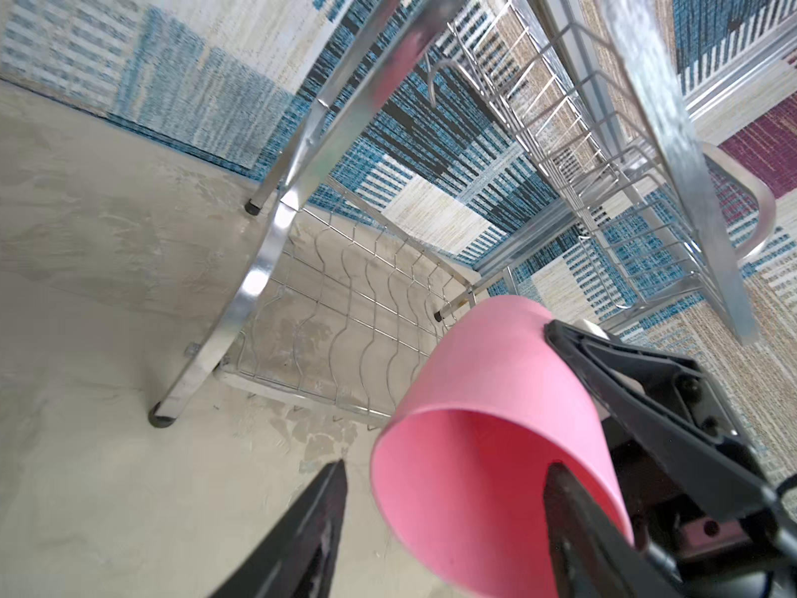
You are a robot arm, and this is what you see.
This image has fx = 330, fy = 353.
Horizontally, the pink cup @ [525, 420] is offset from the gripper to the right.
